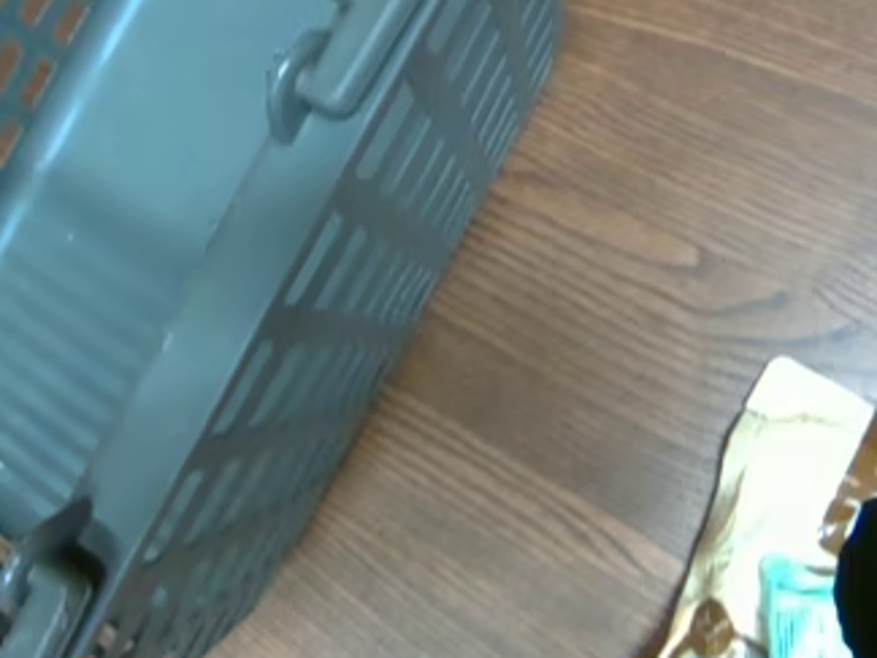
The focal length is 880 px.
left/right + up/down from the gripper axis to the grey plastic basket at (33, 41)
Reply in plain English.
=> It's 17.4 centimetres left and 3.4 centimetres down.
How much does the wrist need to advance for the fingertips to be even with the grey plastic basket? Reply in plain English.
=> Around 36.5 centimetres to go.
